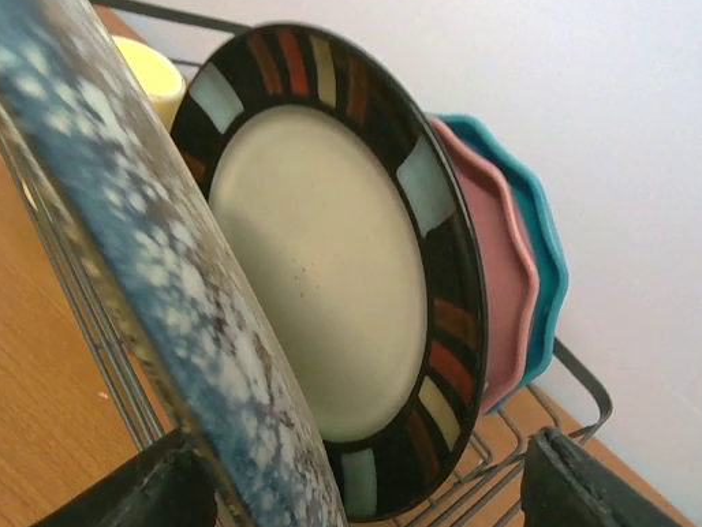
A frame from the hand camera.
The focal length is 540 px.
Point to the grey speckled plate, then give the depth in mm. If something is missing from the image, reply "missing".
[148, 251], 70 mm

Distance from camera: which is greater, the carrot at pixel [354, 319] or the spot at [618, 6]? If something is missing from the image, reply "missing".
missing

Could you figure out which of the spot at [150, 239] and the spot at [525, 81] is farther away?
the spot at [525, 81]

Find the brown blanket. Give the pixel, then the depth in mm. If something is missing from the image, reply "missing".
missing

